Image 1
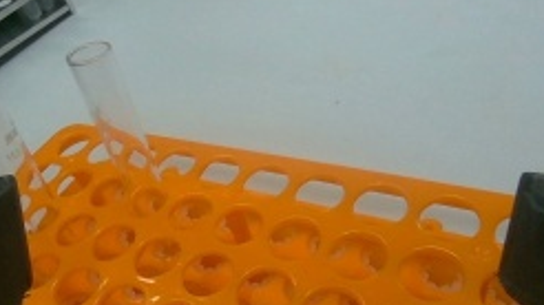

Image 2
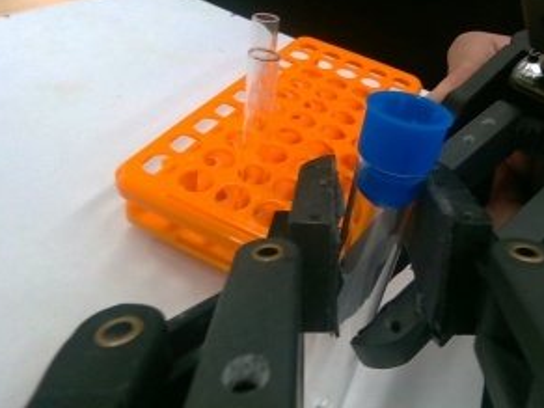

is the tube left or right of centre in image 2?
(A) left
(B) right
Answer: (B) right
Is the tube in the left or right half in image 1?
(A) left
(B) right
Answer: (A) left
